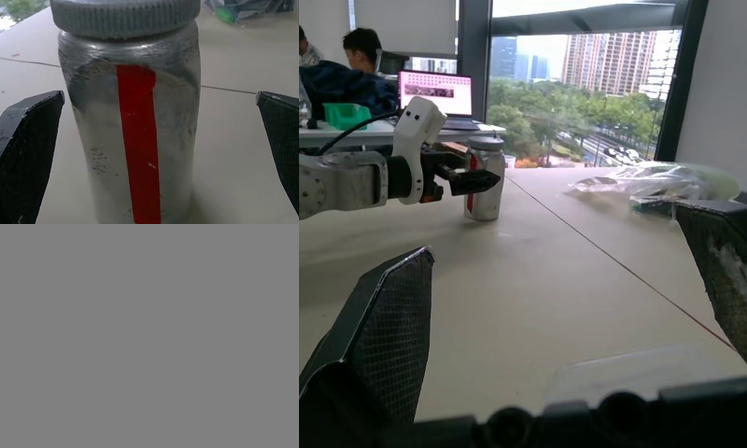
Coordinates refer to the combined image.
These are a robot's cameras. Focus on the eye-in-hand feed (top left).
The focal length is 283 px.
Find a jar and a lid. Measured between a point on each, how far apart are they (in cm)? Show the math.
Jar: pixel (129, 128), depth ≈ 9.4 cm
Lid: pixel (125, 3), depth ≈ 7.4 cm
Gap across the image ≈ 3.7 cm
Depth gap = 9.4 - 7.4 = 2.0 cm
Straight-line distance = sqrt(gap across the image^2 + depth gap^2) = sqrt(3.7^2 + 2.0^2) = 4.2 cm
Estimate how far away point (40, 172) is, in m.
0.079
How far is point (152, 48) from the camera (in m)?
0.080
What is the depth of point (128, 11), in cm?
7.4
